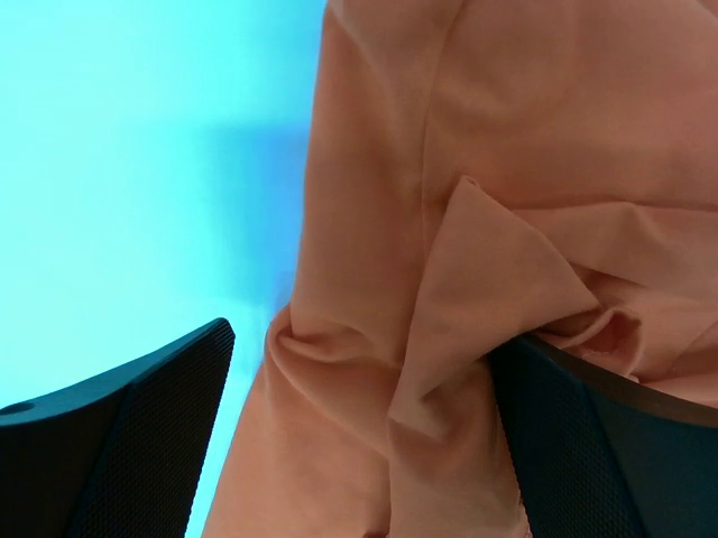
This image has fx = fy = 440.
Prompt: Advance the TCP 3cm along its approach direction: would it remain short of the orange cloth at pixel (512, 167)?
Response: No.

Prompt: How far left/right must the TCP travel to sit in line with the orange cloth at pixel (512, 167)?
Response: Right: 4.1cm.

